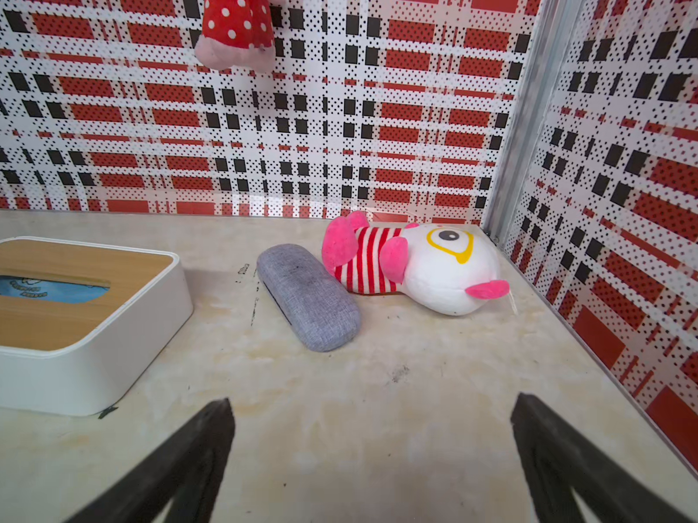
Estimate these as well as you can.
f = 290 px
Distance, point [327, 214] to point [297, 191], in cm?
6.8 centimetres

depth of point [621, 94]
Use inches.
12.3 inches

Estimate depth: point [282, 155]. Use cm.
51.7 centimetres

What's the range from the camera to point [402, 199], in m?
0.543 metres

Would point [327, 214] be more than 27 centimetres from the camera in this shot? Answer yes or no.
yes

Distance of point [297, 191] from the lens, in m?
0.549 metres

